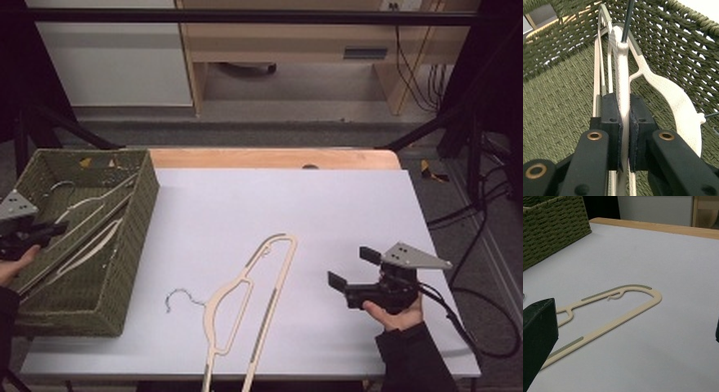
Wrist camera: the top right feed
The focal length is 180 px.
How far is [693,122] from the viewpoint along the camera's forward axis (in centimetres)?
9.7

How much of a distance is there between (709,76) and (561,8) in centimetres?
21.7

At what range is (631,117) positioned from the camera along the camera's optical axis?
8.5 centimetres

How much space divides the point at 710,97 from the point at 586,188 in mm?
187

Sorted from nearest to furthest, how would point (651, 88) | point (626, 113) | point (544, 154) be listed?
point (626, 113), point (544, 154), point (651, 88)

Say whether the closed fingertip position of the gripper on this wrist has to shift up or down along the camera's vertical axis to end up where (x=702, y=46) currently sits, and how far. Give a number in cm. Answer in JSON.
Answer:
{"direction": "up", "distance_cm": 5.4}

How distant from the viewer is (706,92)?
201mm

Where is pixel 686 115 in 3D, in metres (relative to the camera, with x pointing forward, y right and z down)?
(0.099, 0.034, 0.009)

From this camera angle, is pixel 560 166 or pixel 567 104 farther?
pixel 567 104

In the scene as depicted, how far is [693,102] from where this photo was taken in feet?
0.766

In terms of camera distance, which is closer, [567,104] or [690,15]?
[690,15]

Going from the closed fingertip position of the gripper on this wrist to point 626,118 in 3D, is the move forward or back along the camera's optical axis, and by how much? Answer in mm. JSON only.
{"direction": "back", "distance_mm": 25}

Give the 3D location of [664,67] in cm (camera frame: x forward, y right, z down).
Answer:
(24.5, 5.8, -4.1)

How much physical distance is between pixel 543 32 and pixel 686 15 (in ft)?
0.664

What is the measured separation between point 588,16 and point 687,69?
18.4 centimetres

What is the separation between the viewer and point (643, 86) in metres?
0.263

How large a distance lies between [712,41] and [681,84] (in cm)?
8.2

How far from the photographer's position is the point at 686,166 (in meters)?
0.059

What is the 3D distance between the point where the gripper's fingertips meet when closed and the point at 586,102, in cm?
15.3

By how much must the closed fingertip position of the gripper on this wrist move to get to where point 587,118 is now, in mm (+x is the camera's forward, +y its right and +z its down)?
(132, -46, 22)

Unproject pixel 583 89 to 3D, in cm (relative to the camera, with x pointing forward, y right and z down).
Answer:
(27.1, -5.8, -1.3)

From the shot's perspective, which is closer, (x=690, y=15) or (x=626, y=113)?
(x=626, y=113)

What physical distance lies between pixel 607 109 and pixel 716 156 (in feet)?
0.567

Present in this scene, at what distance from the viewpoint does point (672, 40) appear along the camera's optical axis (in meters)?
0.199

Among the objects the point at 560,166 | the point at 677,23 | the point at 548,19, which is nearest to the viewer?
the point at 560,166

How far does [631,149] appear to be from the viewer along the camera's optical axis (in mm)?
85

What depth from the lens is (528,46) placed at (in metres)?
0.258
